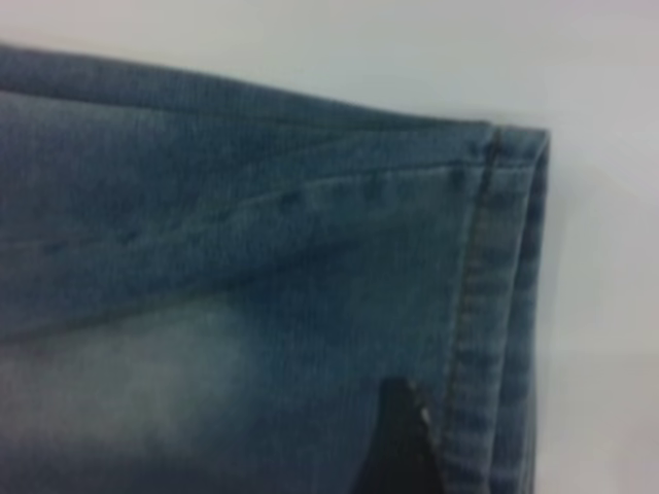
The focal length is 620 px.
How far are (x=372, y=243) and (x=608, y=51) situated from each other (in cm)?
12.4

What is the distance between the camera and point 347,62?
10.56 inches

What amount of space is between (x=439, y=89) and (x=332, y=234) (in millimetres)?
76

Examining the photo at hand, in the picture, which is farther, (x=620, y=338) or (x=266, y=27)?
(x=266, y=27)

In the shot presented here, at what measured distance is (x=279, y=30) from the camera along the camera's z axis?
10.85 inches

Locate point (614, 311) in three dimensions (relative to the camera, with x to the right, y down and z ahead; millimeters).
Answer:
(105, 21, 229)

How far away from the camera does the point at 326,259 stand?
0.249 meters

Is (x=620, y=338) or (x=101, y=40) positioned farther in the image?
(x=101, y=40)

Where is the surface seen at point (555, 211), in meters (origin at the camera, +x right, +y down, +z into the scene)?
(0.088, -0.016, 0.241)

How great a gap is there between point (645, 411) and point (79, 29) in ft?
0.911

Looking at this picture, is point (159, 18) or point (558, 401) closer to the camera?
point (558, 401)

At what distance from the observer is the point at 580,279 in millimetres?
233

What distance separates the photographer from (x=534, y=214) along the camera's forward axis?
24.1 centimetres

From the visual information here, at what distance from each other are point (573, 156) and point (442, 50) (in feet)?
0.230

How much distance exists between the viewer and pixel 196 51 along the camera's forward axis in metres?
0.276

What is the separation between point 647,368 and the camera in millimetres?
220

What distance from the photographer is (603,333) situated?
0.745 feet

